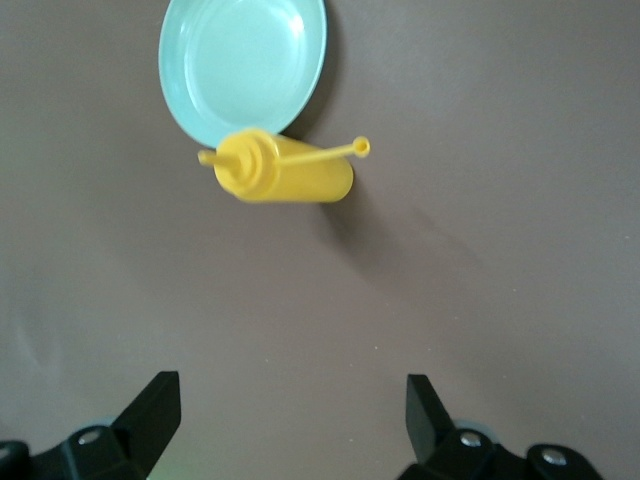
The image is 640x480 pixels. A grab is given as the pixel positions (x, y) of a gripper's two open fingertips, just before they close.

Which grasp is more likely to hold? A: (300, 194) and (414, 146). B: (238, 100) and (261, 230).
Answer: B

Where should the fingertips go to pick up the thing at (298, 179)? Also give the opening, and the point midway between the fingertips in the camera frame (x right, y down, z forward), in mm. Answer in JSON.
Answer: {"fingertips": [[210, 193], [313, 141]], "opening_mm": 84, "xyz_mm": [-41, -46, 248]}

